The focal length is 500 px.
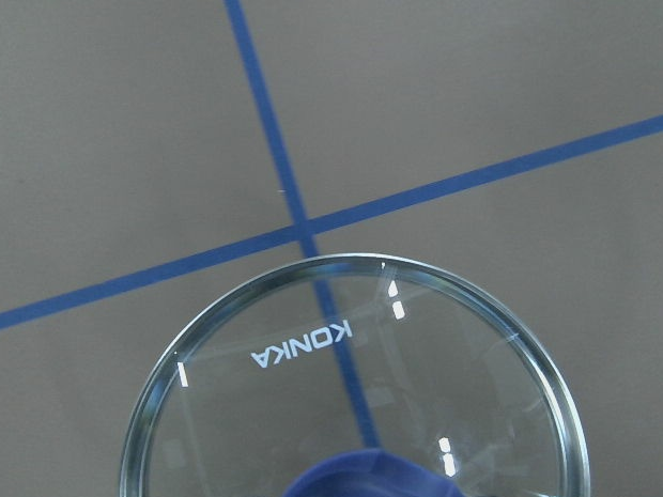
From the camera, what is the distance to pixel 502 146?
31.4 cm

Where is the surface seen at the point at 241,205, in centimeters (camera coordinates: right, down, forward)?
(-5.7, -2.7, 31.5)

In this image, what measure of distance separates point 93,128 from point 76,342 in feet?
0.450

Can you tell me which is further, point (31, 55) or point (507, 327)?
point (31, 55)

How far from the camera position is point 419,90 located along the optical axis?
0.317m

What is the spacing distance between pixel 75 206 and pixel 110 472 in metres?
0.169

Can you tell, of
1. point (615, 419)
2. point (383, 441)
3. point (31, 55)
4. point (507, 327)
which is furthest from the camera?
point (31, 55)

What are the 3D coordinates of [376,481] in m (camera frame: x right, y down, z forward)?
(0.016, 0.081, 0.171)

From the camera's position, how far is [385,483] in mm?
171

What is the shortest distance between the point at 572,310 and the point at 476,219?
82mm

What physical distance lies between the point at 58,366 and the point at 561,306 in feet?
1.045

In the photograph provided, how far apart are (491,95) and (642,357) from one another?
18.9cm

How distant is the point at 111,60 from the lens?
1.058 feet

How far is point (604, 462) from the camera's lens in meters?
0.303

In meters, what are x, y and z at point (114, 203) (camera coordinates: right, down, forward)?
(-0.138, -0.029, 0.318)

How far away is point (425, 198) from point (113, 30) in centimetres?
22.9

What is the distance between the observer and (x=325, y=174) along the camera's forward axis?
0.315 m

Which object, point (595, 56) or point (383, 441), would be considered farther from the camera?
point (595, 56)

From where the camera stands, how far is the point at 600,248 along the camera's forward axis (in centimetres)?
31.0

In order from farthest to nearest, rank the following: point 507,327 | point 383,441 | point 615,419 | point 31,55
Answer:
point 31,55, point 615,419, point 383,441, point 507,327

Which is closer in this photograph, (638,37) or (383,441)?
(383,441)

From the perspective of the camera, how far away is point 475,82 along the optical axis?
0.317m

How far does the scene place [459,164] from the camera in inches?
12.36
